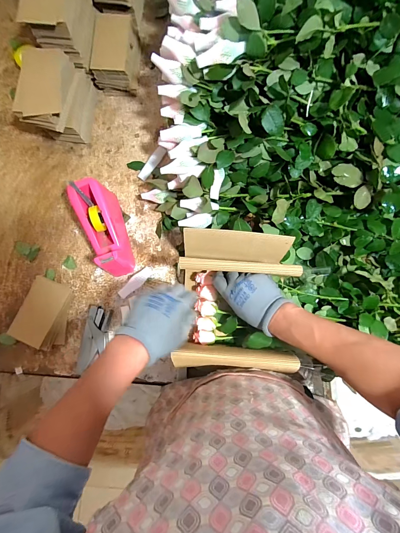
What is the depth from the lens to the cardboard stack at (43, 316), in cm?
58.5
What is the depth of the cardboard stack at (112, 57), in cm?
62.5
